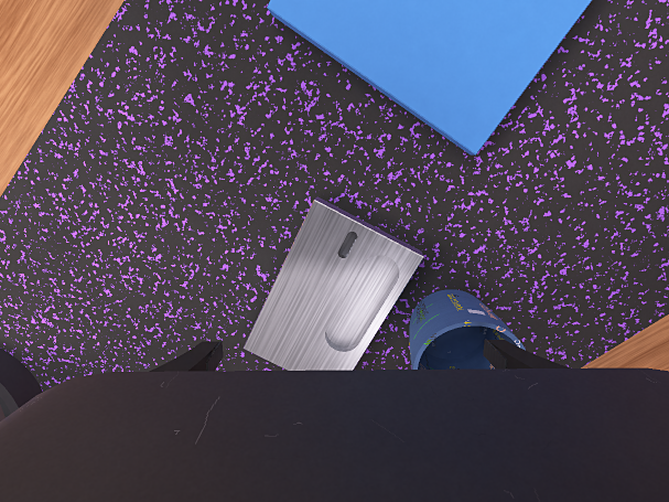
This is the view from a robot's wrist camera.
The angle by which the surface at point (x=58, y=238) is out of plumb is 90 deg.
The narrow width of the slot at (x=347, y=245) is 0.5 cm.
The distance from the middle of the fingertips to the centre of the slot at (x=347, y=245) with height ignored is 3.0 cm.
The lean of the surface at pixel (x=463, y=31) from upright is 90 deg.
